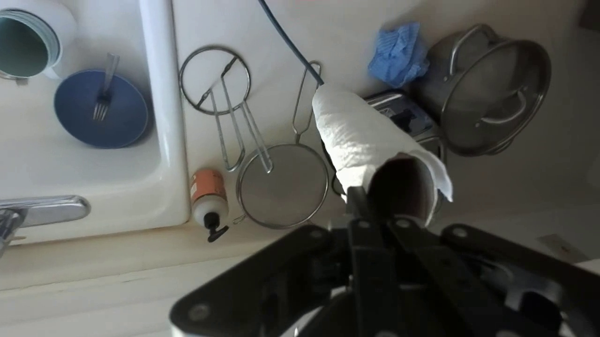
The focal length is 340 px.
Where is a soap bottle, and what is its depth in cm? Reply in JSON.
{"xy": [209, 191], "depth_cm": 65.3}
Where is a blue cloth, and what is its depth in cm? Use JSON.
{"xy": [399, 56], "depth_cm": 64.5}
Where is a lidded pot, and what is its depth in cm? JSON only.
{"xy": [499, 98], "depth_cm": 66.8}
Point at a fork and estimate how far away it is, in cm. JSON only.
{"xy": [110, 72], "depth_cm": 66.0}
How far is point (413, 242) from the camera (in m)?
0.12
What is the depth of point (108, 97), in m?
0.72
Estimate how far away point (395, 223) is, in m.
0.13
